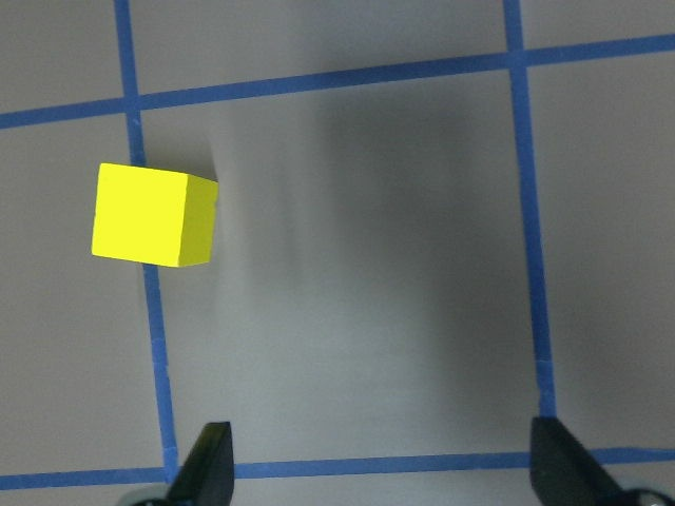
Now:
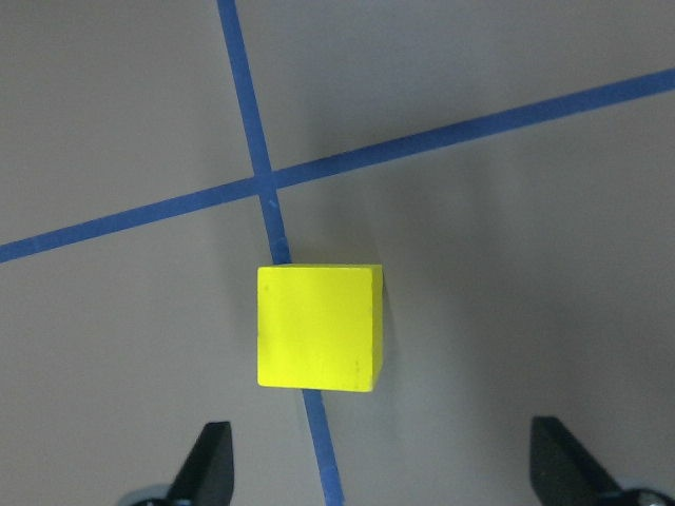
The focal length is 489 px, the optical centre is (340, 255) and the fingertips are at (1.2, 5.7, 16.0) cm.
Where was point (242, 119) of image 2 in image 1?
[118, 49]
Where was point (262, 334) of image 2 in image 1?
[97, 215]
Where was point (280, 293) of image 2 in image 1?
[114, 184]
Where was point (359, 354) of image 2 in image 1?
[169, 237]
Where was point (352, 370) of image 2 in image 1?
[163, 249]
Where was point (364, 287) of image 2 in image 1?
[179, 186]
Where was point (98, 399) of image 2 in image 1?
out of view
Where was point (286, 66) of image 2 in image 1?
[160, 10]
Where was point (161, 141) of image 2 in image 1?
[48, 58]
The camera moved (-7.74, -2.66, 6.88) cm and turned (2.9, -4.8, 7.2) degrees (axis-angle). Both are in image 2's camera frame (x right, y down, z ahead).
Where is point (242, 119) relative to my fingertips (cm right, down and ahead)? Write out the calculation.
Same point in image 1: (118, 49)
Lens distortion: small
With the camera's turn undone = (118, 49) rotated by (-2.9, 4.8, -7.2) degrees = (148, 109)
Parallax in x = 148 - 242 = -94 px
Pixels from centre = 148 - 340 = -192 px
Depth = (focal length * move right - pixels from centre * move ahead) / parallax = (489 * (-7.74) - (-192) * 6.88) / (-94) = (-3784.86 - (-1320.96)) / (-94) = -2463.9 / (-94) = 26.2 cm
Right of the camera = (x - centre x) * depth / focal length = (242 - 340) * 26.2 / 489 = -5.3 cm
Down from the camera = (y - centre y) * depth / focal length = (119 - 255) * 26.2 / 489 = -7.3 cm
Offset = (right, down, depth) - fingertips = (-5.3, -7.3, 26.2) - (1.2, 5.7, 16.0) = (-6.5, -13.0, 10.2) cm
Between the fingers? no
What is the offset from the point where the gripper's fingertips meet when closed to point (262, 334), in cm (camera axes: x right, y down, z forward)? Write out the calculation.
Same point in image 1: (97, 215)
Lens distortion: small
With the camera's turn undone = (97, 215) rotated by (-2.9, 4.8, -7.2) degrees = (145, 268)
Parallax in x = 145 - 262 = -117 px
Pixels from centre = 145 - 340 = -195 px
Depth = (focal length * move right - pixels from centre * move ahead) / parallax = (489 * (-7.74) - (-195) * 6.88) / (-117) = (-3784.86 - (-1341.6)) / (-117) = -2443.26 / (-117) = 20.9 cm
Right of the camera = (x - centre x) * depth / focal length = (262 - 340) * 20.9 / 489 = -3.3 cm
Down from the camera = (y - centre y) * depth / focal length = (334 - 255) * 20.9 / 489 = 3.4 cm
Offset = (right, down, depth) - fingertips = (-3.3, 3.4, 20.9) - (1.2, 5.7, 16.0) = (-4.5, -2.3, 4.9) cm
Between the fingers? no
